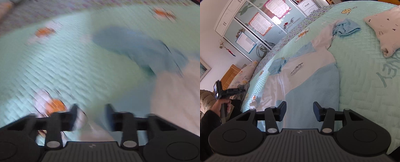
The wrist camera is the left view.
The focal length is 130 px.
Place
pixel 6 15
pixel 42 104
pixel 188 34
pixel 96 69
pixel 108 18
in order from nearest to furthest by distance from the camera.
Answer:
pixel 42 104 < pixel 96 69 < pixel 188 34 < pixel 108 18 < pixel 6 15

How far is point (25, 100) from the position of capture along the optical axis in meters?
0.302

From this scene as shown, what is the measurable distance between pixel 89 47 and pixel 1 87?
0.324 metres

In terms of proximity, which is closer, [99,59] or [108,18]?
[99,59]

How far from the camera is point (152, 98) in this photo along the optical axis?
27.3 cm

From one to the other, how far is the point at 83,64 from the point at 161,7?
59.8 cm

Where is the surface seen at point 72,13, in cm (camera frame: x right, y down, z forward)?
(-14.3, -37.0, 63.4)

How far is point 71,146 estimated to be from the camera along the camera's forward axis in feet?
0.202

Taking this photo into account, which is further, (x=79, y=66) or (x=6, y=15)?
(x=6, y=15)

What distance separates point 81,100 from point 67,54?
17.9cm

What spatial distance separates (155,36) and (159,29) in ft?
0.217

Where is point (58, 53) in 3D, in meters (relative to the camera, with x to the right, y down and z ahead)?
(-0.134, -0.089, 0.405)

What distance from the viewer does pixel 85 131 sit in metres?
0.244

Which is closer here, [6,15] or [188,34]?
[188,34]

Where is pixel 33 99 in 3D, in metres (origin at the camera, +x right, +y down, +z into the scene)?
(-0.168, 0.049, 0.302)

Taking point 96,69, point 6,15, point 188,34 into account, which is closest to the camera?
point 96,69

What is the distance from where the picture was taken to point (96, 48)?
0.400m

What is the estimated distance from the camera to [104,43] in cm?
41.4

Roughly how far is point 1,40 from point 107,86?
0.674 metres

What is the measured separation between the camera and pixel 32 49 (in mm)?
447

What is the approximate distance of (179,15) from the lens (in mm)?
535

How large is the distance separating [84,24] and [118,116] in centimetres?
50.4

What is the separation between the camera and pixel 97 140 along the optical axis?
231 mm
